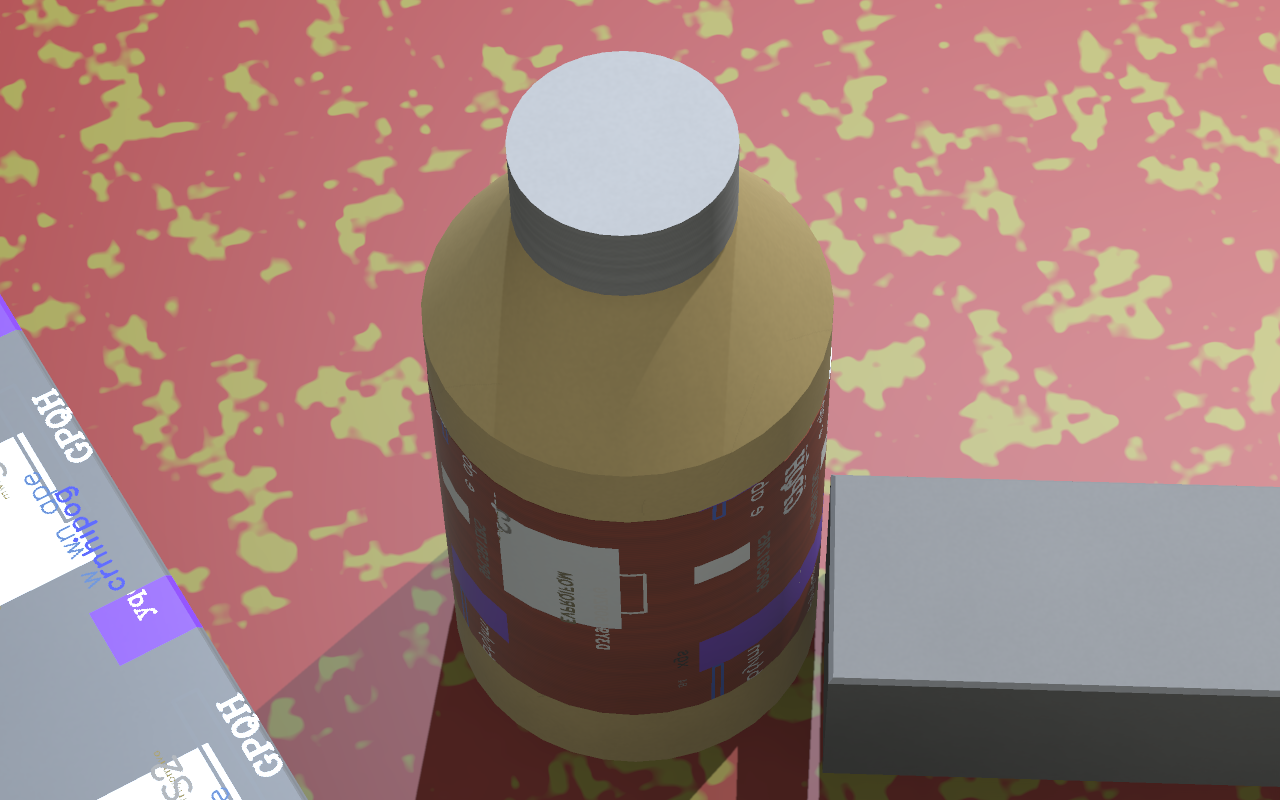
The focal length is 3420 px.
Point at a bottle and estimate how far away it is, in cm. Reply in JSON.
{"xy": [630, 416], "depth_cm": 44.8}
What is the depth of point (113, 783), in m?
0.434
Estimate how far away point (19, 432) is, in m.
0.464
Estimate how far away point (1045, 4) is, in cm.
60.0
